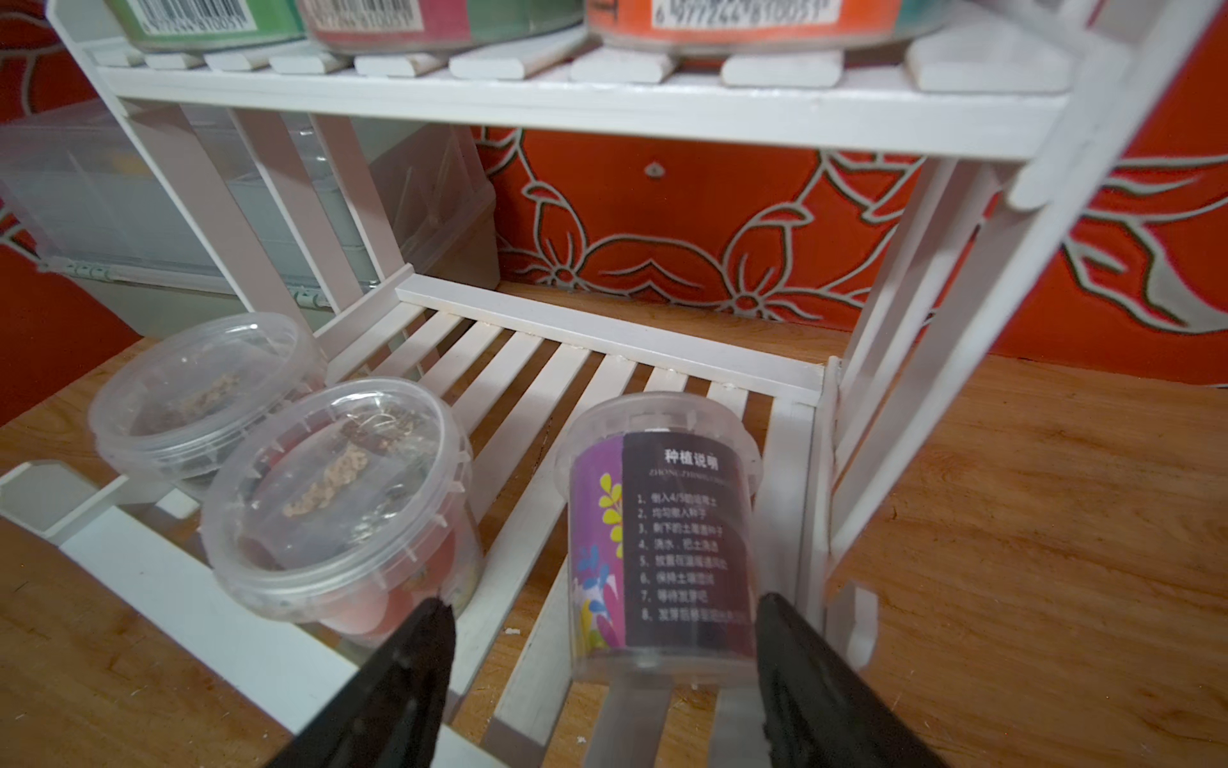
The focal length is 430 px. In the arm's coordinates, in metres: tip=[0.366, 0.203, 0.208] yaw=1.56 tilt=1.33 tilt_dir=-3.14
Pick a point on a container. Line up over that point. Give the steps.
Container: at (339, 534)
Spot straight below the gripper: (606, 644)
Offset right in the image ≈ -0.070 m
Offset up in the image ≈ 0.022 m
Image right, in the arm's axes = (cos(yaw), sin(yaw)) = (cos(1.56), sin(1.56)) = (0.011, 1.000)
Image up, in the arm's axes = (-sin(yaw), cos(yaw)) = (-1.000, 0.011)
Move = offset right · image right + offset up · image up = -0.070 · (0.011, 1.000) + 0.022 · (-1.000, 0.011) = (-0.023, -0.070) m
Goal = tip + move = (0.366, 0.203) + (-0.023, -0.070) = (0.343, 0.133) m
Length of the move = √((-0.023)² + (-0.070)²) = 0.074 m
Lined up to begin with (within 0.02 m)? 0.074 ≥ 0.02, so no
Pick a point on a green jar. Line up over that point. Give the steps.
Green jar: at (164, 25)
Spot straight below the gripper: (606, 644)
Offset right in the image ≈ -0.126 m
Offset up in the image ≈ 0.122 m
Image right, in the arm's axes = (cos(yaw), sin(yaw)) = (cos(1.56), sin(1.56)) = (0.011, 1.000)
Image up, in the arm's axes = (-sin(yaw), cos(yaw)) = (-1.000, 0.011)
Move = offset right · image right + offset up · image up = -0.126 · (0.011, 1.000) + 0.122 · (-1.000, 0.011) = (-0.123, -0.125) m
Goal = tip + move = (0.366, 0.203) + (-0.123, -0.125) = (0.243, 0.078) m
Length of the move = √((-0.123)² + (-0.125)²) = 0.175 m
Lined up to begin with (within 0.02 m)? 0.175 ≥ 0.02, so no
